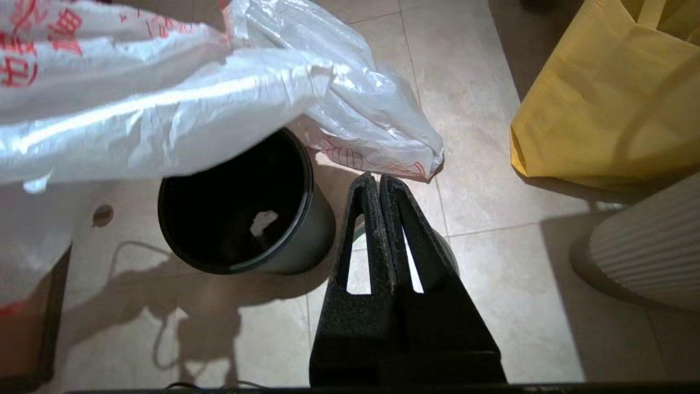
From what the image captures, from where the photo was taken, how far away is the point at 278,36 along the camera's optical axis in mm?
584

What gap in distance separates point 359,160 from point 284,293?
32.0 cm

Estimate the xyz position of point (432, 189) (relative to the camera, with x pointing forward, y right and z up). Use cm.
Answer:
(74.4, 17.4, 1.9)

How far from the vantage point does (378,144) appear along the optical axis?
2.181ft

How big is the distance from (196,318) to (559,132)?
794 mm

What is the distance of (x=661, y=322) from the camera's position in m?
0.598

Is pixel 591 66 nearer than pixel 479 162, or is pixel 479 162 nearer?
pixel 591 66

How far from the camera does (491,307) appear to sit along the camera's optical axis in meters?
0.655

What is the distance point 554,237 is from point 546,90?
28.4 cm

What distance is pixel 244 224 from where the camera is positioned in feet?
2.533

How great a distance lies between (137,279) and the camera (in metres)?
0.818

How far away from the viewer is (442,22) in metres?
0.861

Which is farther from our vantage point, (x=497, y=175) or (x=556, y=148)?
(x=497, y=175)

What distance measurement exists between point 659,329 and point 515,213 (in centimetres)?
29.8

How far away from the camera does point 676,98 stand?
40.4 cm

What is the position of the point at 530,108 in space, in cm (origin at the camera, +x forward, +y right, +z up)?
(61.7, 31.8, 15.9)

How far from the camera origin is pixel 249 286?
0.757m

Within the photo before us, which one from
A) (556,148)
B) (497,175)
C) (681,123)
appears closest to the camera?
(681,123)

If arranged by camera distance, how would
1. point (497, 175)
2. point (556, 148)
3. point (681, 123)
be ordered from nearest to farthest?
point (681, 123)
point (556, 148)
point (497, 175)

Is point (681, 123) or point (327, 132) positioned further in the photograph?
point (327, 132)

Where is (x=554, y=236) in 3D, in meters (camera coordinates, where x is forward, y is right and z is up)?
(0.671, 0.394, -0.073)

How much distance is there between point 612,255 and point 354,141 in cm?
45.0

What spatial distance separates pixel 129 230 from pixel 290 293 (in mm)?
453
